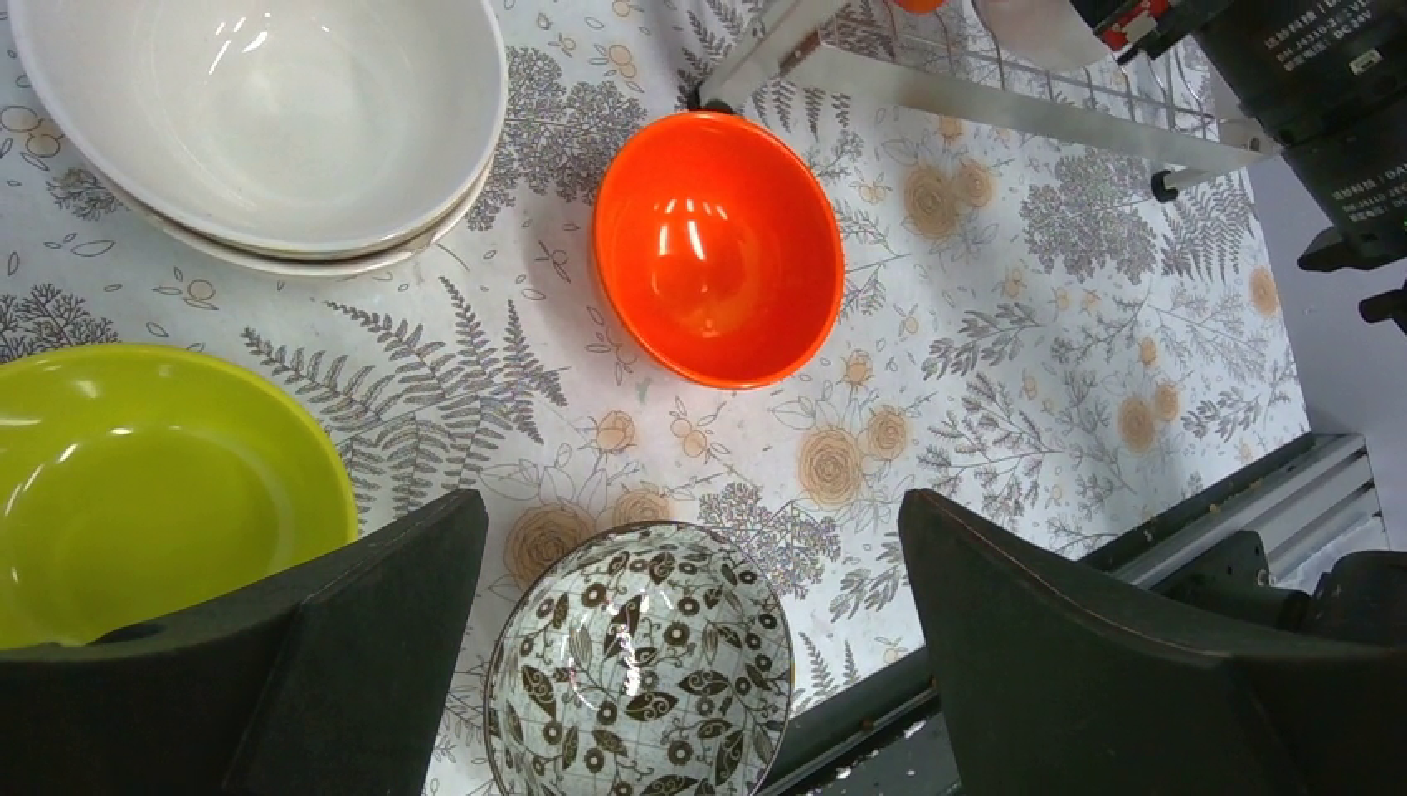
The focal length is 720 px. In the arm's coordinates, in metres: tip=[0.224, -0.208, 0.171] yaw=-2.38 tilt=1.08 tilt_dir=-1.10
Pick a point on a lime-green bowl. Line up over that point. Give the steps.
Lime-green bowl: pixel (178, 488)
Going straight down, the gripper lands at: (516, 498)
Offset right in the picture: about -0.113 m
Offset up in the picture: about 0.002 m
Picture right, in the arm's axes = (cos(yaw), sin(yaw)) = (cos(-2.38), sin(-2.38)) = (-0.724, -0.690)
Picture up, in the arm's axes = (-sin(yaw), cos(yaw)) = (0.690, -0.724)
Move = offset right * picture right + offset up * picture up = -0.113 * (-0.724, -0.690) + 0.002 * (0.690, -0.724) = (0.083, 0.077) m
New position = tip + move = (0.224, -0.208) + (0.083, 0.077) = (0.307, -0.131) m
Length of the move = sqrt(0.083^2 + 0.077^2) = 0.113 m
Lined up to begin with (within 0.02 m)? 0.113 >= 0.02, so no
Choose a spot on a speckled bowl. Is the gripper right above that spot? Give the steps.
Speckled bowl: pixel (637, 692)
Going straight down, the gripper lands at: (516, 498)
Offset right in the picture: about 0.051 m
Offset up in the picture: about -0.080 m
Picture right, in the arm's axes = (cos(yaw), sin(yaw)) = (cos(-2.38), sin(-2.38)) = (-0.724, -0.690)
Picture up, in the arm's axes = (-sin(yaw), cos(yaw)) = (0.690, -0.724)
Move = offset right * picture right + offset up * picture up = 0.051 * (-0.724, -0.690) + (-0.080) * (0.690, -0.724) = (-0.092, 0.023) m
New position = tip + move = (0.224, -0.208) + (-0.092, 0.023) = (0.132, -0.185) m
Length of the move = sqrt((-0.092)^2 + 0.023^2) = 0.095 m
Lined up (within 0.02 m)? 0.095 >= 0.02, so no
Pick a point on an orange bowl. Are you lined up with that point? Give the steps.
Orange bowl: pixel (715, 236)
Going straight down, the gripper lands at: (516, 498)
Offset right in the picture: about 0.076 m
Offset up in the picture: about 0.115 m
Picture right, in the arm's axes = (cos(yaw), sin(yaw)) = (cos(-2.38), sin(-2.38)) = (-0.724, -0.690)
Picture up, in the arm's axes = (-sin(yaw), cos(yaw)) = (0.690, -0.724)
Move = offset right * picture right + offset up * picture up = 0.076 * (-0.724, -0.690) + 0.115 * (0.690, -0.724) = (0.024, -0.136) m
New position = tip + move = (0.224, -0.208) + (0.024, -0.136) = (0.248, -0.344) m
Length of the move = sqrt(0.024^2 + (-0.136)^2) = 0.138 m
Lined up (within 0.02 m)? 0.138 >= 0.02, so no
